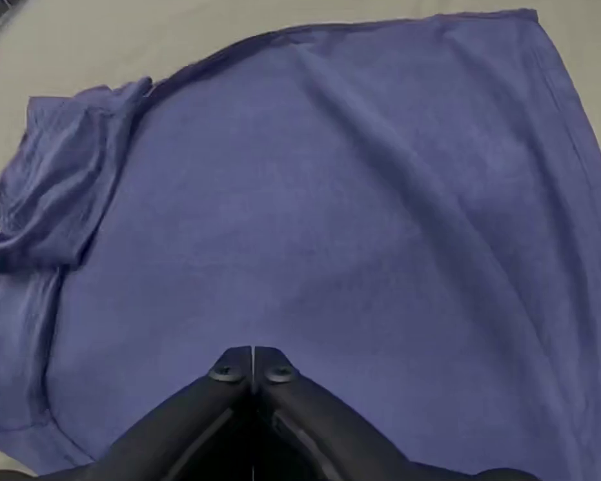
The point at 19,114 has a depth from the camera of 41.9 cm.
The distance of the point at 377,164 from the point at 27,164 is about 37.2 cm.
The point at 272,171 and the point at 19,114 sit about 46.0 cm from each other.
The point at 272,171 lies at roughly 24.7 cm from the camera.
The point at 55,181 lies at roughly 28.9 cm from the camera.
Depth comparison of the point at 539,274 and the point at 499,86: the farther is the point at 499,86.
